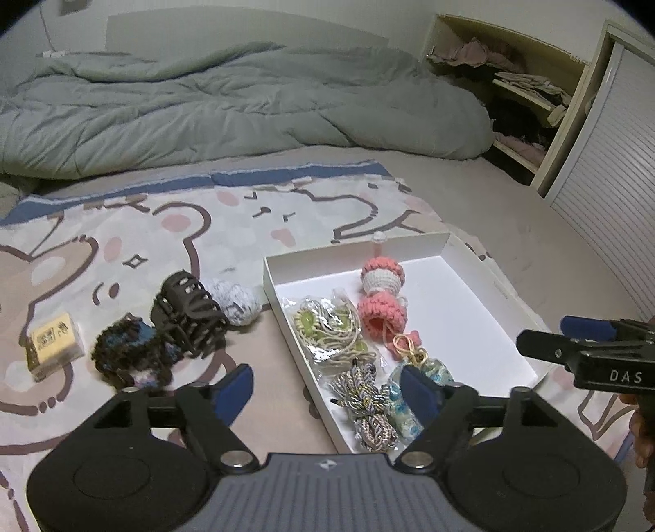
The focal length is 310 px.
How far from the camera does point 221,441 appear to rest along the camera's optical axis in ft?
0.221

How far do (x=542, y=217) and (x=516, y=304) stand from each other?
0.652m

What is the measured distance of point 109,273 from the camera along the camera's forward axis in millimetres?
325

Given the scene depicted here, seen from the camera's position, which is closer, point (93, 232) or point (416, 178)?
point (93, 232)

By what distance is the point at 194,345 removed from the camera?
27.8 cm

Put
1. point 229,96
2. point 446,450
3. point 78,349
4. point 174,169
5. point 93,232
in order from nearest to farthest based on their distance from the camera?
point 446,450 < point 78,349 < point 93,232 < point 174,169 < point 229,96

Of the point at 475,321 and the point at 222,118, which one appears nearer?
the point at 475,321

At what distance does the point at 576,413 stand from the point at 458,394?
385 mm

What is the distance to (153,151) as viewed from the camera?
524 mm

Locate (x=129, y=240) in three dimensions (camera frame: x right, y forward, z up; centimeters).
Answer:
(-28.3, 36.7, 8.4)

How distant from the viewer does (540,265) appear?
60.0 cm

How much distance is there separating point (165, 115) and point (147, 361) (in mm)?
593

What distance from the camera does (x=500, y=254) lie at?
58.7cm

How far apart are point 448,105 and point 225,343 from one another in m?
1.109

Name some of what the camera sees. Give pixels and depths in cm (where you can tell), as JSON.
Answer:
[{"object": "blue floral pouch", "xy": [398, 399]}, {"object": "small yellow pack", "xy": [53, 342]}, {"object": "grey duvet", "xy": [229, 111], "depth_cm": 59.8}, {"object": "dark scrunchie", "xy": [131, 356], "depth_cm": 22.3}, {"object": "small white knob", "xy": [378, 237]}, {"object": "cartoon-print blanket", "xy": [172, 229], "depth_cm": 40.0}]

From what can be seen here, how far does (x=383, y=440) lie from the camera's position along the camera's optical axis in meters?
0.236

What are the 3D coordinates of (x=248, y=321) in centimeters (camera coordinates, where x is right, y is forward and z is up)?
(-8.4, 31.6, -2.3)

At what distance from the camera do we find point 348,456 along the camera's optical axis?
0.063 metres
